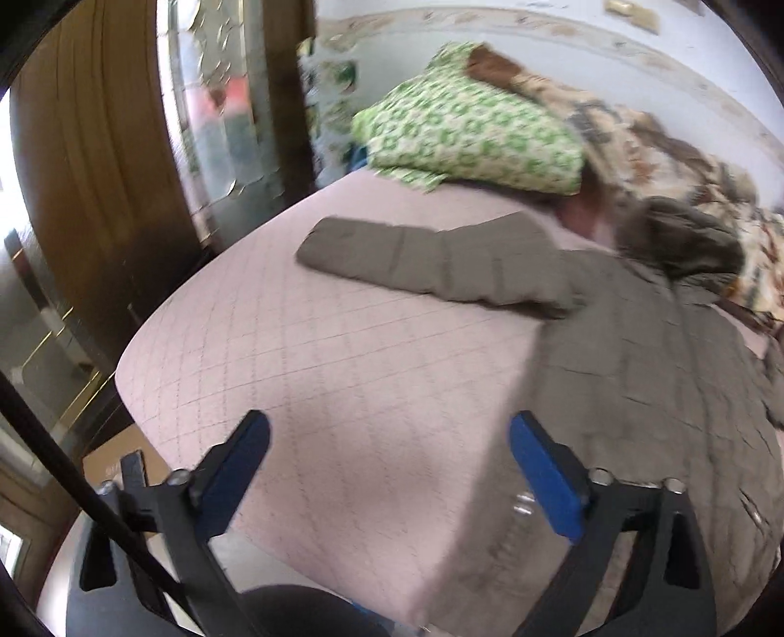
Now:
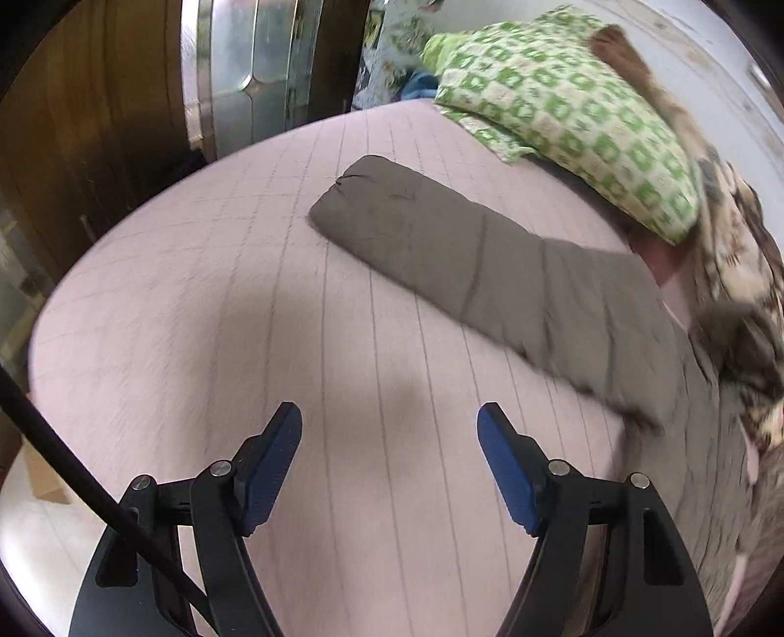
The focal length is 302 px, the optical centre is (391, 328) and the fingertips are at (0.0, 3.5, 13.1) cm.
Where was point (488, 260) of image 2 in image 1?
[403, 252]
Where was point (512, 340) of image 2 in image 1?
[424, 287]
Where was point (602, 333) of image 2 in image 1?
[487, 265]
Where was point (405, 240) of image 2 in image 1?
[351, 255]
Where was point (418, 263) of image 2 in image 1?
[360, 264]
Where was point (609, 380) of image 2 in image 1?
[499, 290]
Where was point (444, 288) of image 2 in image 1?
[377, 272]
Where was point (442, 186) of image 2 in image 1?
[373, 222]
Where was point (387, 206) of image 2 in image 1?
[338, 241]
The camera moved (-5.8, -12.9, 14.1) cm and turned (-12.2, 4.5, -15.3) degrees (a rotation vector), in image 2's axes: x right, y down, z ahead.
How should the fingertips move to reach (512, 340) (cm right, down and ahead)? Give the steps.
In image 1: (424, 287)
Lens distortion: small
With the camera's turn undone = (424, 287) rotated by (12.2, -4.5, 15.3) degrees = (420, 227)
Disparity in y = 227 − 340 = -113 px
Pixels from centre = 227 − 328 = -101 px
Depth = (focal length × move down − pixels from centre × move ahead) ÷ disparity = (302 × (-12.9) − (-101) × 14.1) ÷ (-113) = (-3895.8 − (-1424.1)) ÷ (-113) = -2471.7 ÷ (-113) = 21.9 cm
Right of the camera ≈ 9.3 cm
Down from the camera ≈ 1.0 cm
From the fingertips = (right, down, depth) − fingertips = (9.3, 1.0, 21.9) − (0.0, 3.5, 13.1) = (9.3, -2.5, 8.8) cm
Between the fingers? no
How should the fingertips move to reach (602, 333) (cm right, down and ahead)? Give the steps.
In image 1: (487, 265)
Lens distortion: too large to triangulate
Depth by eye ≈ 21.2 cm
Right of the camera ≈ 18.1 cm
Down from the camera ≈ 0.5 cm
From the fingertips = (right, down, depth) − fingertips = (18.1, 0.5, 21.2) − (0.0, 3.5, 13.1) = (18.1, -3.0, 8.1) cm
Between the fingers? no
